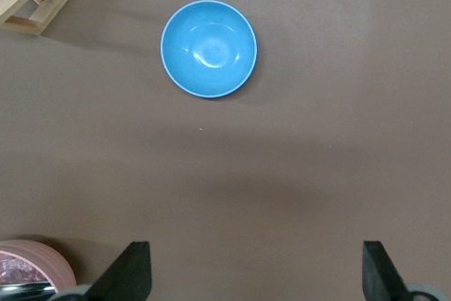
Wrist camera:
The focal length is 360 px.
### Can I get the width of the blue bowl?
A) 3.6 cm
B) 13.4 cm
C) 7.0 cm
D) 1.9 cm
B

